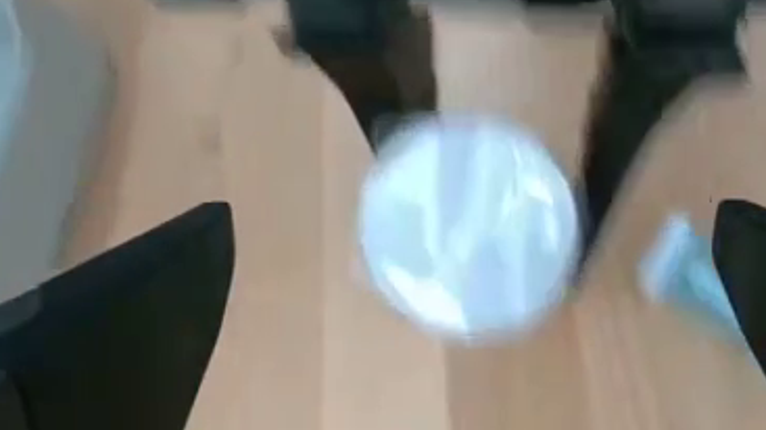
What does the white cap at x=468, y=207 measure across? 0.045 metres
